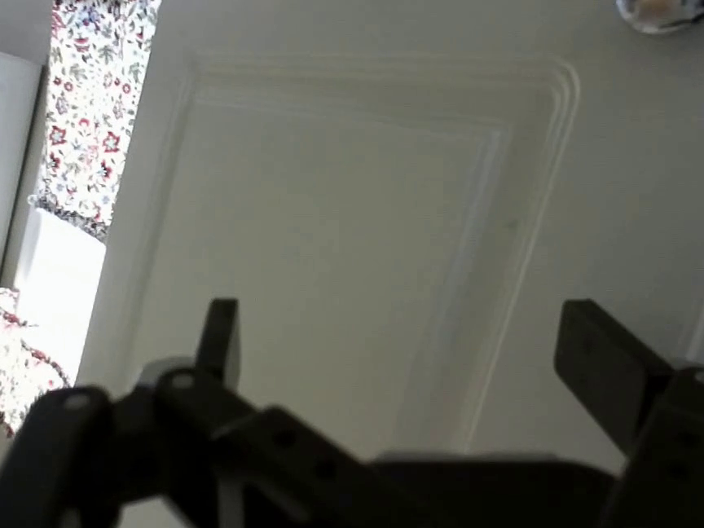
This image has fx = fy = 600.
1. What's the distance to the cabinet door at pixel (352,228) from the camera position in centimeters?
25.1 centimeters.
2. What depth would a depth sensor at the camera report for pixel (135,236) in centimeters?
37.9 centimeters.
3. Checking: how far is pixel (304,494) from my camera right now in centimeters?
8.1 centimeters.
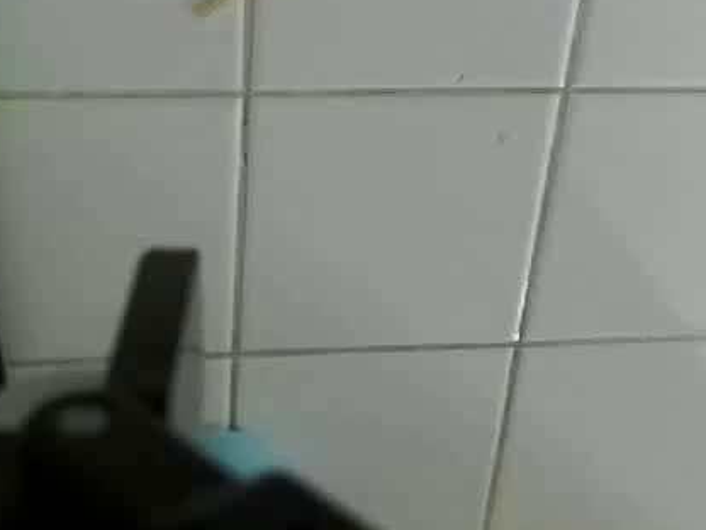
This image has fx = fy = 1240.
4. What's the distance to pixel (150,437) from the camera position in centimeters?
11.5 centimeters.
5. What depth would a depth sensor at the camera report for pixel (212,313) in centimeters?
46.5 centimeters.
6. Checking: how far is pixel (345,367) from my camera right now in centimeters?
49.1 centimeters.
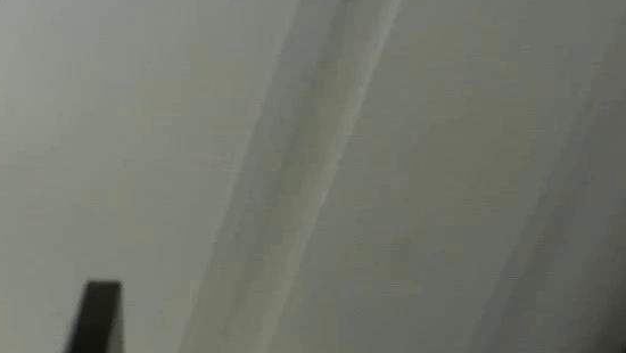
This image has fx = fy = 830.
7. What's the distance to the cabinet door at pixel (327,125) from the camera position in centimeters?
17.7 centimeters.
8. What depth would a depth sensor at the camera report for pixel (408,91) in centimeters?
16.3 centimeters.
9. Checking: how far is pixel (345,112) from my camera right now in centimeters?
17.4 centimeters.
